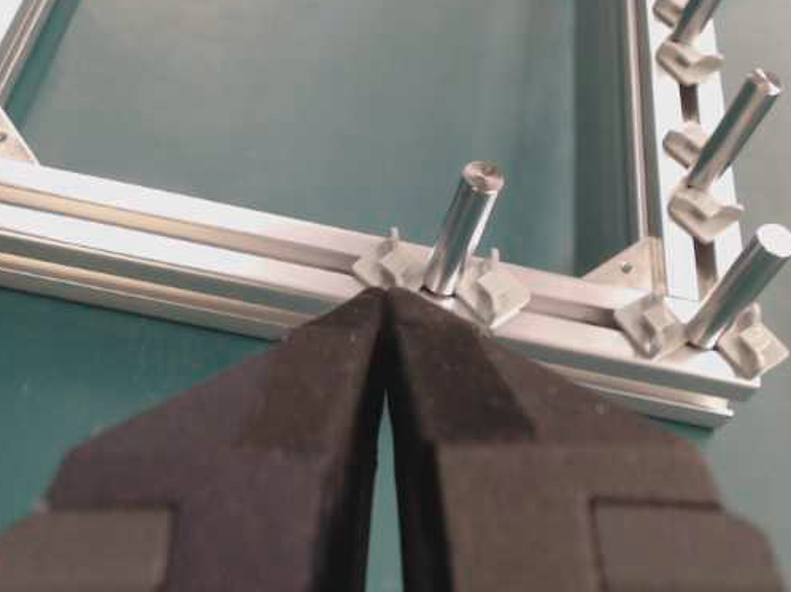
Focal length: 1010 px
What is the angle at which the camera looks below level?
53 degrees
